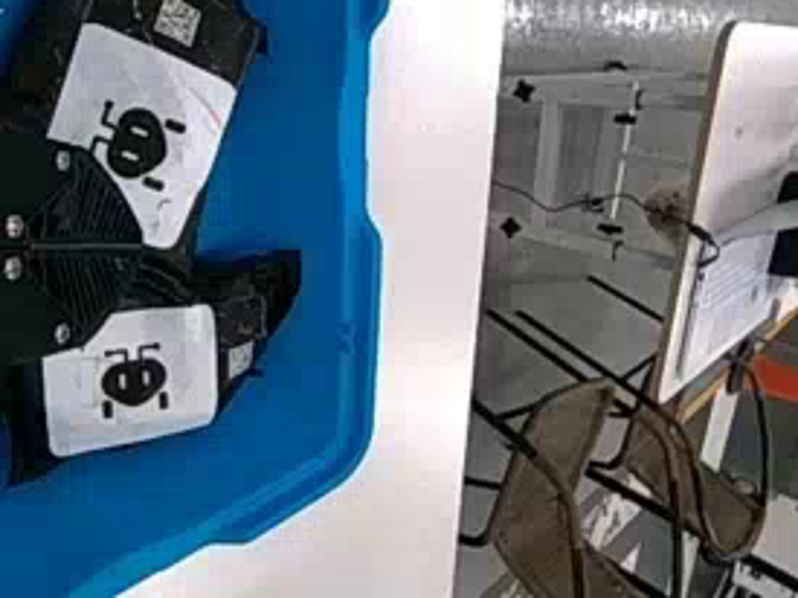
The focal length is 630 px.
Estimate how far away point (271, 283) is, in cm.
27.4
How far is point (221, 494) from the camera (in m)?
0.264
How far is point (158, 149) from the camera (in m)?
0.221
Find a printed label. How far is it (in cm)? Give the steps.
Pixel: (143, 111)
Edges: (58, 106), (207, 170)
Span in pixels = √((207 − 58)² + (170 − 106)²) = 162 px
True span ≈ 5.4 cm
Distance from the camera = focal length × true span ÷ span in pixels = 630 × 5.4 ÷ 162 = 21.0 cm
